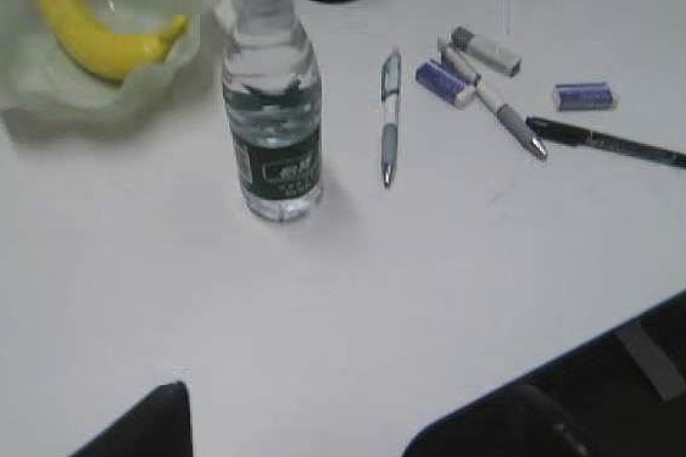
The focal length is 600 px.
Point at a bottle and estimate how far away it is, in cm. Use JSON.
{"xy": [271, 67], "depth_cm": 31.9}
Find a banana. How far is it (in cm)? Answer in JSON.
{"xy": [105, 53], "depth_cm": 46.6}
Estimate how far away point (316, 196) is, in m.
0.42
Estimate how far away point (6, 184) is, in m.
0.43
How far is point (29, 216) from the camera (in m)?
0.41
